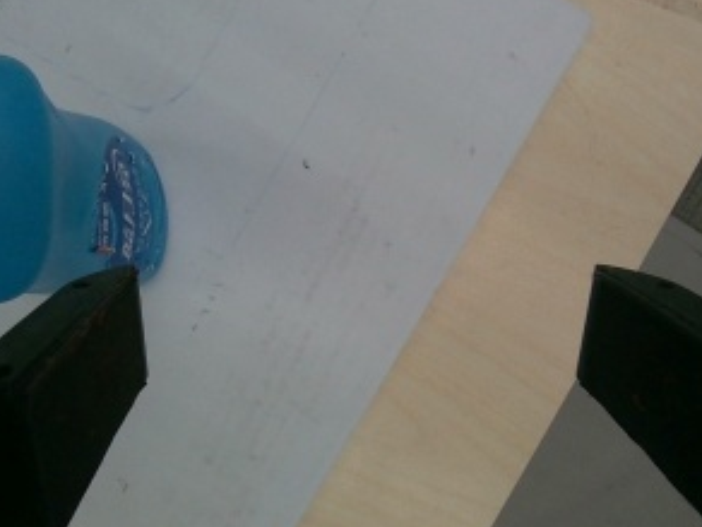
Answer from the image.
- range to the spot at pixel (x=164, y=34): 31.4 centimetres.
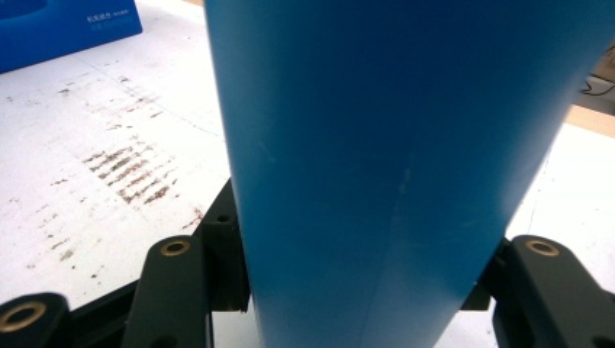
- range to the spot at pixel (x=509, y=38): 3.2 centimetres.
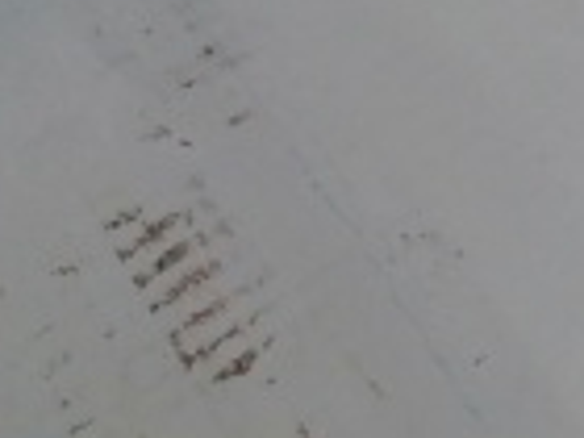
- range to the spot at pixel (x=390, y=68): 36.8 centimetres.
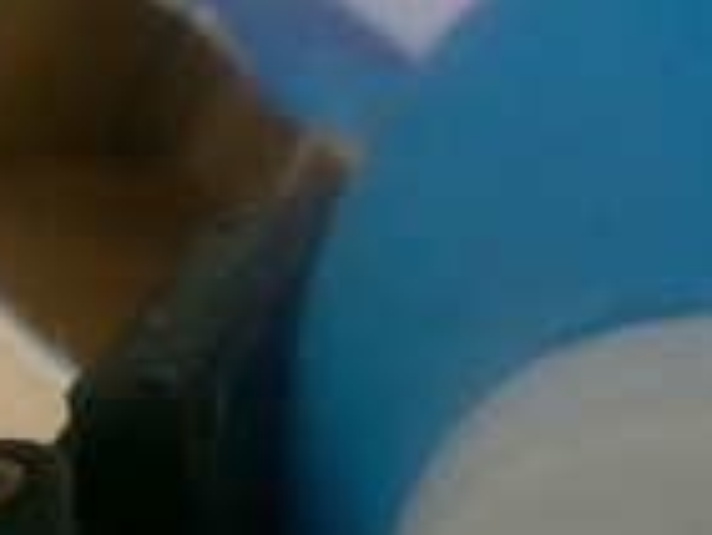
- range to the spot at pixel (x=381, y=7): 44.0 centimetres.
